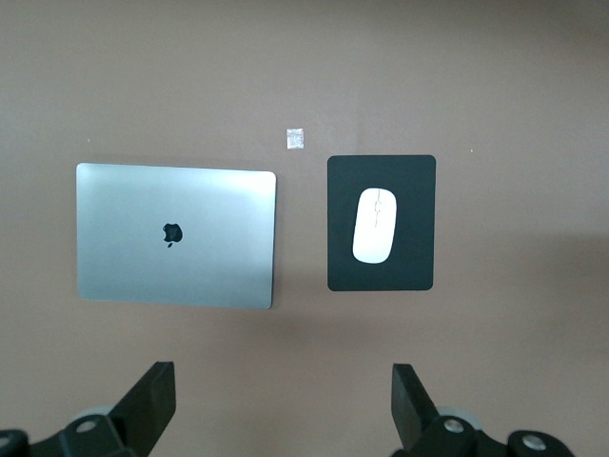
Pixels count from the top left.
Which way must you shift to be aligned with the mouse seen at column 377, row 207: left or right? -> right
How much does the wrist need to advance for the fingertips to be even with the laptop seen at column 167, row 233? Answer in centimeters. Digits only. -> 40.0
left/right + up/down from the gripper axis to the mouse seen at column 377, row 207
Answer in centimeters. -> 11.5 right, 6.6 up
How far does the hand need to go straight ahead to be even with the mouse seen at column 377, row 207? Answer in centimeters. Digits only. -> 40.3
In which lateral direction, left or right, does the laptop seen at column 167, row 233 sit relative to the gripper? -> left
